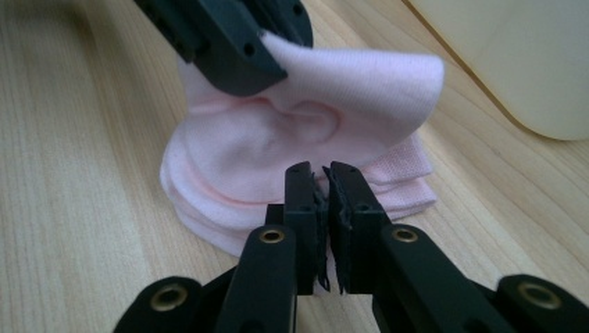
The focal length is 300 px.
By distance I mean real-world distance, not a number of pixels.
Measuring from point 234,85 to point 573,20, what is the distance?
122mm

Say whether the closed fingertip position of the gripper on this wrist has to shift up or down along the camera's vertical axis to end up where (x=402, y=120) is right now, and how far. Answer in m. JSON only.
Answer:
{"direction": "up", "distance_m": 0.018}

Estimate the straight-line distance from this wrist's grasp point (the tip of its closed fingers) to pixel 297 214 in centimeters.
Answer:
4.9

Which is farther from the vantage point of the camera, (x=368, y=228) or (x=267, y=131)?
(x=267, y=131)

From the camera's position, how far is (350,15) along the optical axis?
17.4 centimetres

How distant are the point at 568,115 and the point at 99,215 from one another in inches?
7.54

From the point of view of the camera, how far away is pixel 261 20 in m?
0.080

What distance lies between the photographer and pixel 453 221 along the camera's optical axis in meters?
0.121

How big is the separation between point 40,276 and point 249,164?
8.2cm

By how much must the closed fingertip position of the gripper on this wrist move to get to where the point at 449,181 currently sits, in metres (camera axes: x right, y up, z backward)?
(0.058, 0.000, -0.017)

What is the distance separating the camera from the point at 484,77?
14.9cm

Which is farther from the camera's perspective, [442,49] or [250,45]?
[442,49]

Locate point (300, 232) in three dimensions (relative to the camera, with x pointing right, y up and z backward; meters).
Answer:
(0.001, -0.014, -0.064)

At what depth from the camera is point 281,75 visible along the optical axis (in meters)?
0.077

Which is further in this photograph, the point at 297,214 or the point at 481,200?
the point at 481,200

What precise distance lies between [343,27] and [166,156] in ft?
0.393

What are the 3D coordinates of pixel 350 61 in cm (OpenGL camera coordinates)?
(1.4, 2.5, -7.2)

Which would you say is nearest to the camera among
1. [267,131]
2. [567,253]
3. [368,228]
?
[368,228]

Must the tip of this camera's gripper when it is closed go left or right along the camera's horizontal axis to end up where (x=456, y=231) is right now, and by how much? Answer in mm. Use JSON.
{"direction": "right", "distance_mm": 56}

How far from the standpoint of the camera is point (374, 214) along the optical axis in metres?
0.062

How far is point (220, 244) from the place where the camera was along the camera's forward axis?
4.27 inches

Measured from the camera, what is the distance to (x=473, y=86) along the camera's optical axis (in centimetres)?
15.5

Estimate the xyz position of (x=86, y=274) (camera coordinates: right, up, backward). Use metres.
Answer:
(-0.071, -0.037, -0.103)

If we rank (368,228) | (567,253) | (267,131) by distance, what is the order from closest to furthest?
(368,228) < (267,131) < (567,253)

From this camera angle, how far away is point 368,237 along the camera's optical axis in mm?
63

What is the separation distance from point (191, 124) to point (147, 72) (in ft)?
0.206

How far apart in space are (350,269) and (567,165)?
0.443 feet
